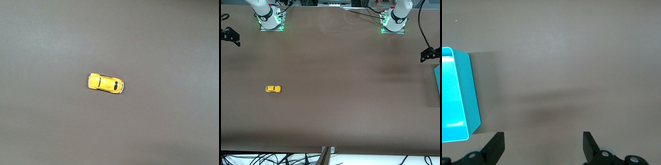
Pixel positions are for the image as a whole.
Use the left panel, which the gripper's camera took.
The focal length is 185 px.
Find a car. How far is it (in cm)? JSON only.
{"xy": [105, 83], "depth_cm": 54.7}
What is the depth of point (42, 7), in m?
0.564
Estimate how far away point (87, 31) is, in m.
0.570
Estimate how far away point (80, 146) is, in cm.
61.8
